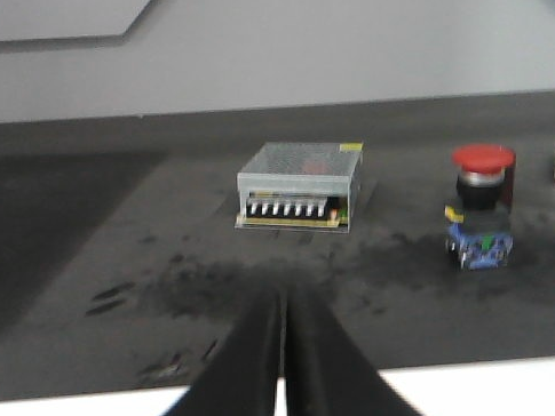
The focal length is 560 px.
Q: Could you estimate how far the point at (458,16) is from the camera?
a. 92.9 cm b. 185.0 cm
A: a.
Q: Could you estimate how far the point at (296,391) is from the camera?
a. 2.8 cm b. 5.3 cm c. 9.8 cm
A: c.
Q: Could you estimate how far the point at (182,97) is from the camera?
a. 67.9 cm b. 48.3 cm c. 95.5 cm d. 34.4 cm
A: c.
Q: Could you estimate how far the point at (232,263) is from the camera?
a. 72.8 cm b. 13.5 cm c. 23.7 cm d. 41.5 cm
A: d.
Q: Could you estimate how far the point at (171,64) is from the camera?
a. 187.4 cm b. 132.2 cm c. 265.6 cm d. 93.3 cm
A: d.
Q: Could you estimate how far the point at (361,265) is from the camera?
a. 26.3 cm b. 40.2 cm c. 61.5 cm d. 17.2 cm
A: b.
